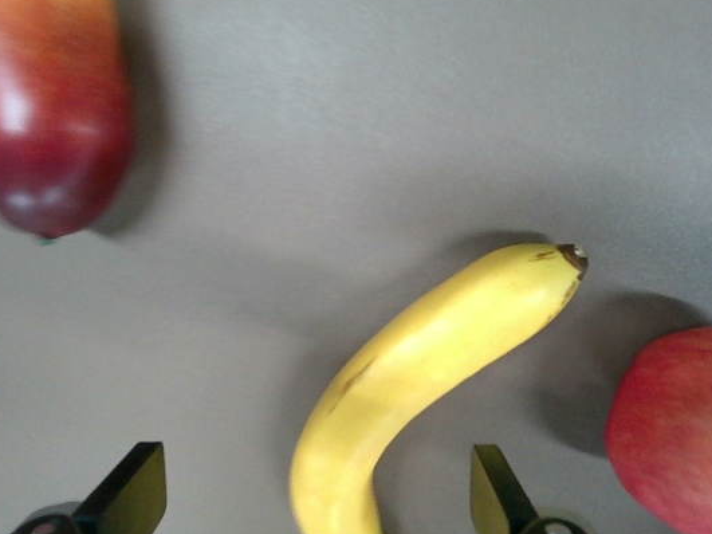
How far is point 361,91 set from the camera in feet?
0.722

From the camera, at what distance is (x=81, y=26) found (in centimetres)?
19.4

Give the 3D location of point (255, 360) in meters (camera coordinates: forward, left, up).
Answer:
(0.259, 0.050, -0.047)

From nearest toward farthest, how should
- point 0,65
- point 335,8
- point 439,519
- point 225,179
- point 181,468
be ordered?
1. point 0,65
2. point 335,8
3. point 225,179
4. point 439,519
5. point 181,468

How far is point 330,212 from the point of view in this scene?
235 mm

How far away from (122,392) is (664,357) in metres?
0.258

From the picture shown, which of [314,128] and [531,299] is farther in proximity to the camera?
[314,128]

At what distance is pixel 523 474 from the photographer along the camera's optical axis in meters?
0.249

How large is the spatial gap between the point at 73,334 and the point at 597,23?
286 millimetres

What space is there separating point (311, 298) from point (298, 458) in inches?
2.85

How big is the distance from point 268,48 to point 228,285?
0.109m

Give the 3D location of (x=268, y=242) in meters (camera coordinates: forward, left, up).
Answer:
(0.243, 0.041, 0.012)

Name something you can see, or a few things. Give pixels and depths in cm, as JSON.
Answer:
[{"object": "banana", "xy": [427, 370], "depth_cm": 20.5}]

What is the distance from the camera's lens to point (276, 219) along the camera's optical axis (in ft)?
0.788

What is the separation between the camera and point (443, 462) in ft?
0.837

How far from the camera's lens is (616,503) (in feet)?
0.800

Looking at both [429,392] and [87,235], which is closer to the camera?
[429,392]

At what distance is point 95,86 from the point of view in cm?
19.8
